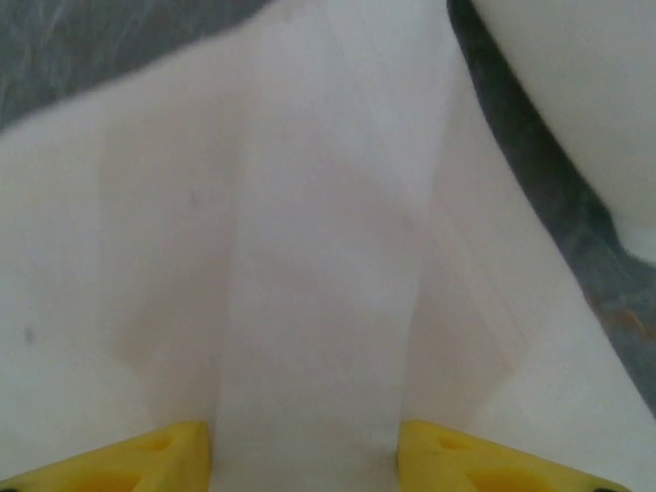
From the tips of the fingers, how far is it to the folded shirt at (586, 104) in centimetres? 8.1cm
